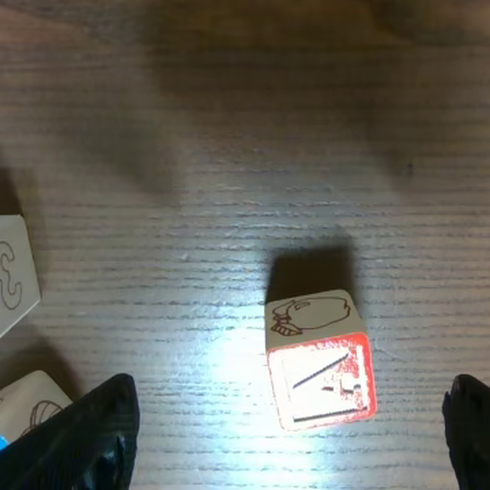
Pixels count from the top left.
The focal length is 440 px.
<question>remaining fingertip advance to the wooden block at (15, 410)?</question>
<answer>27 mm or so.</answer>
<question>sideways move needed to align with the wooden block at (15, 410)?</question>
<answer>83 mm to the left.</answer>
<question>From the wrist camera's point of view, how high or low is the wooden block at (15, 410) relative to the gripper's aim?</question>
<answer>Go 32 mm down.</answer>
